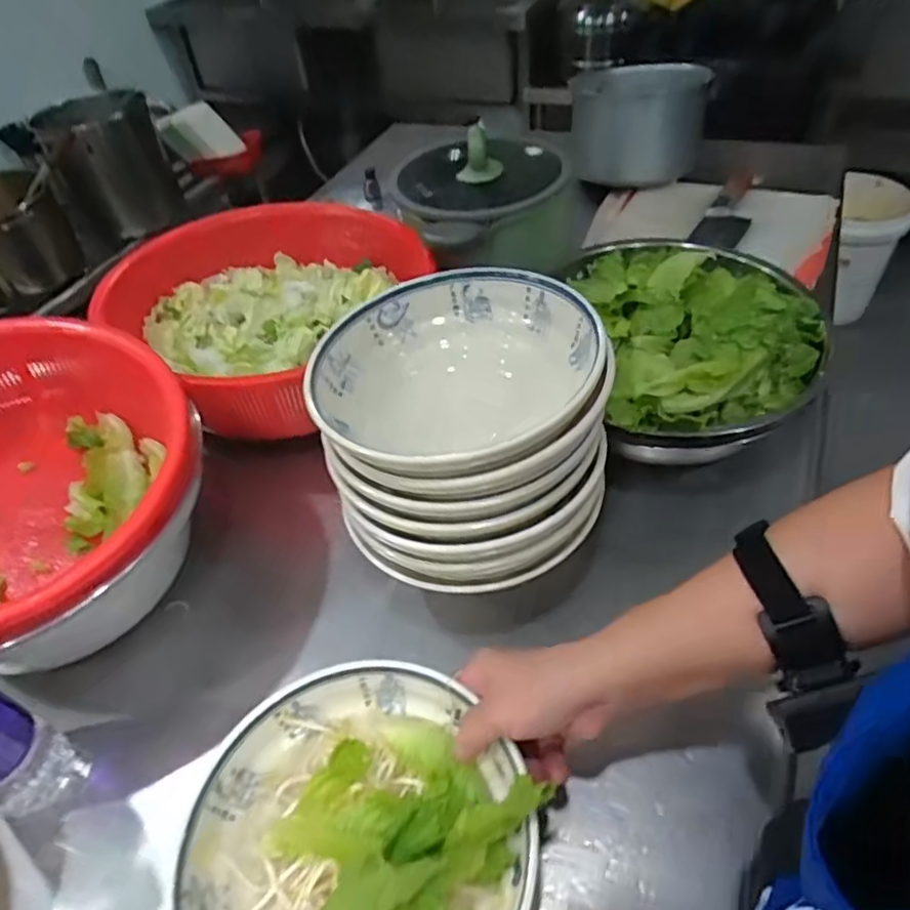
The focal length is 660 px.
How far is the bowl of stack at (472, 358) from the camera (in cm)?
50.1
